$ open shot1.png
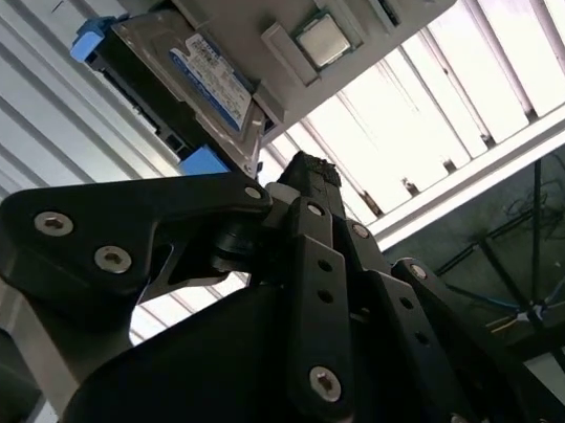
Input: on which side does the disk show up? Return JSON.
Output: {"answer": "left"}
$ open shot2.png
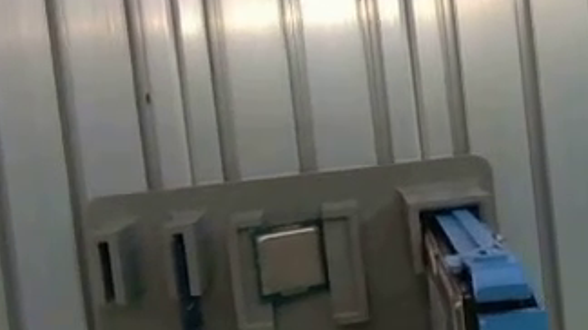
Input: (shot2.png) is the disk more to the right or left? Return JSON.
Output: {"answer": "right"}
